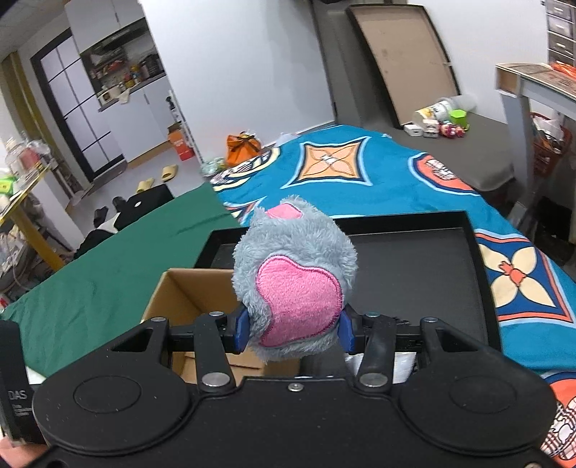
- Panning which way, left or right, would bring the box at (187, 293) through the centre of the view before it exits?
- Left
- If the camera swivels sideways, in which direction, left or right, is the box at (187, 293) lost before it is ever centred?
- Right
